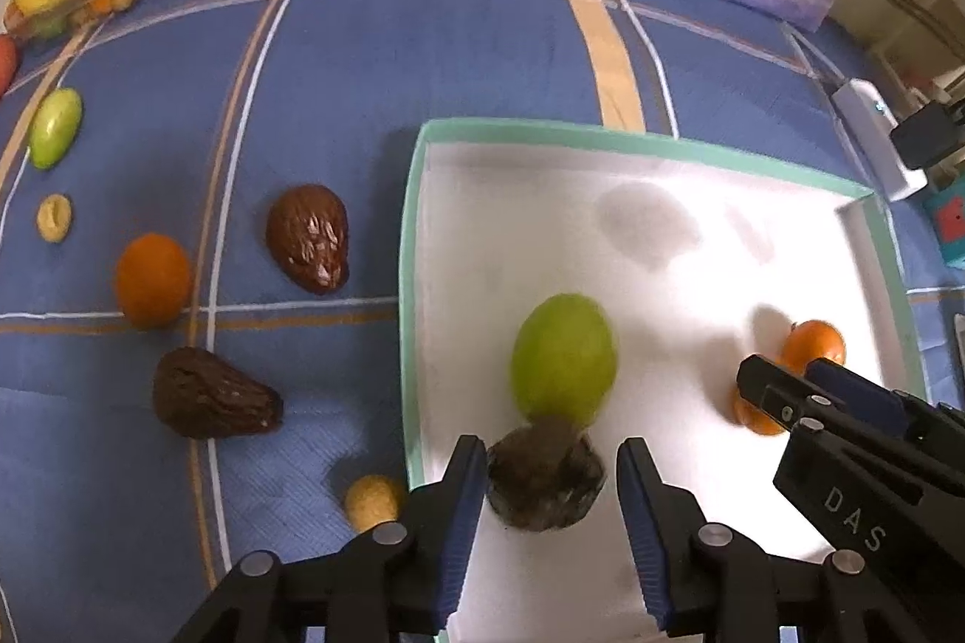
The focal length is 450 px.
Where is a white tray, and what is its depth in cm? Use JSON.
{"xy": [701, 246], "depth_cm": 21.7}
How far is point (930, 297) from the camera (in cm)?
27.7
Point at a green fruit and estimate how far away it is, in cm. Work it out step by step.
Position in the image: (565, 353)
Opposite edges: (513, 349), (617, 367)
Size in pixels = √((617 − 513)² + (367 − 349)²) = 106 px
Actual size ≈ 3.6 cm
Depth = focal length × actual size / size in pixels = 450 × 3.6 / 106 = 15.3 cm
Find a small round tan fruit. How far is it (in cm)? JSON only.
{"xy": [373, 500], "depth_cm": 13.4}
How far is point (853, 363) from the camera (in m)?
0.228
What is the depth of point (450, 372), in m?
0.169
